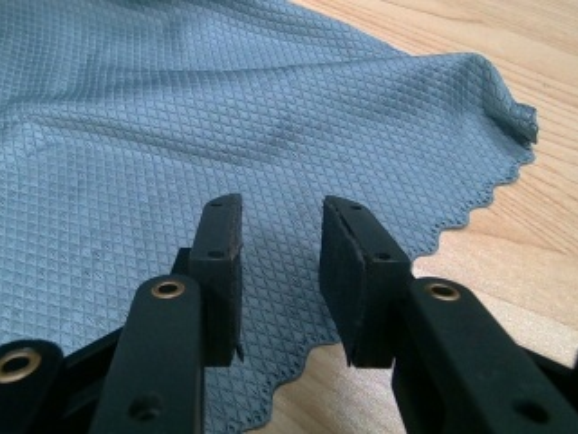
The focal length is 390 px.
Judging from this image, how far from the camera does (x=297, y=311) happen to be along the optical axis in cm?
10.5

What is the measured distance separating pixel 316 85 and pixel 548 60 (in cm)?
10.7

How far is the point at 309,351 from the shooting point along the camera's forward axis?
10.1cm

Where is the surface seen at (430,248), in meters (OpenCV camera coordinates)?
(0.041, 0.009, 0.119)

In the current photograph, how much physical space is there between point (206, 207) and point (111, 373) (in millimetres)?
46

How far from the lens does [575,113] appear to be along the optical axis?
0.514 feet

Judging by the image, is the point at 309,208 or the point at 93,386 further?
the point at 309,208

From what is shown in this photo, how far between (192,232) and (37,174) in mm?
55

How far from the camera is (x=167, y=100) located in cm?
13.2

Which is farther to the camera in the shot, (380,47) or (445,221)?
(380,47)

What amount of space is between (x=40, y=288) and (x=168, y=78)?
3.31 inches

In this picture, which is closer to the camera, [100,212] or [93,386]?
[93,386]

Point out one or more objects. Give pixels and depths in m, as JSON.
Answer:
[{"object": "waffle-textured cloth", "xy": [93, 136], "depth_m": 0.127}]

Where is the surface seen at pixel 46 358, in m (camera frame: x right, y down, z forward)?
(-0.037, 0.021, 0.056)

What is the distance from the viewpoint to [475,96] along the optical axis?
15.0cm

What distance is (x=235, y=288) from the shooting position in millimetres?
74

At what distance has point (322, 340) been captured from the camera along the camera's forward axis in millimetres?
102

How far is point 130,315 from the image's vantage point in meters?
0.060
